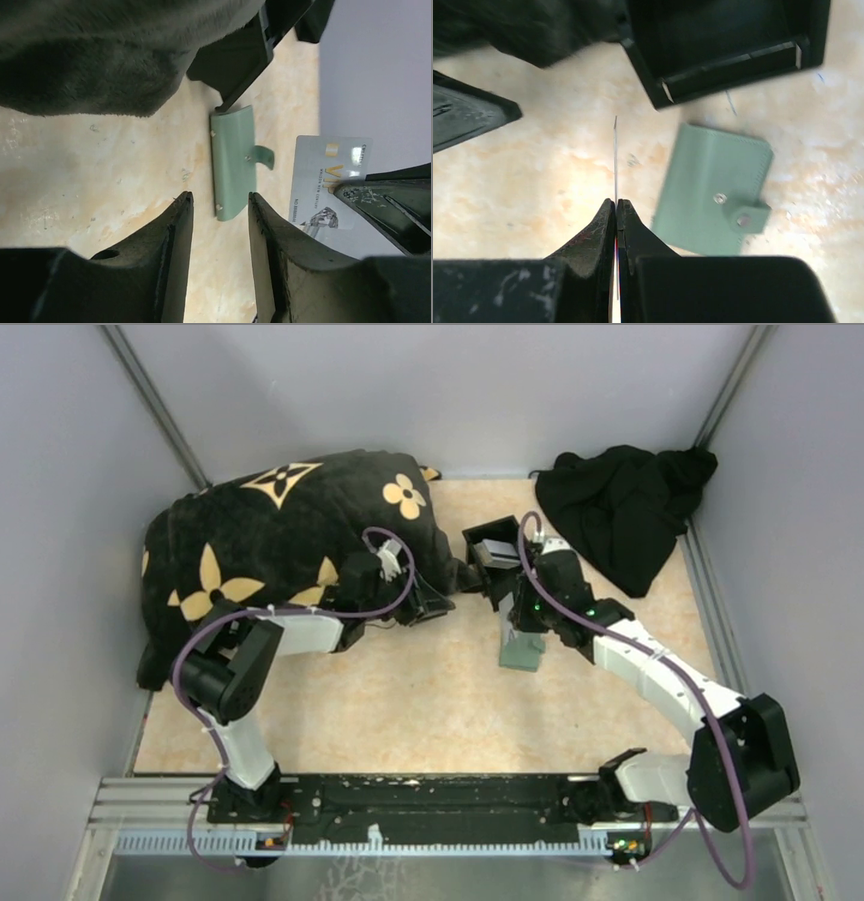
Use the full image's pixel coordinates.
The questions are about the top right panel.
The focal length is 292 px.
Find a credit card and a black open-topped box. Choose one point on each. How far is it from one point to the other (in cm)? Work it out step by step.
Credit card: pixel (615, 158), depth ~ 28.5 cm
Black open-topped box: pixel (725, 47), depth ~ 23.9 cm
Gap across the image ~ 13.0 cm
Depth gap = 28.5 - 23.9 = 4.6 cm
Distance = sqrt(gap across the image**2 + depth gap**2) = sqrt(13.0**2 + 4.6**2) = 13.8 cm
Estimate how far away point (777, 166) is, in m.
0.234
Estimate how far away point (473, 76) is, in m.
0.345
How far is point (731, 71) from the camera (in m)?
0.206
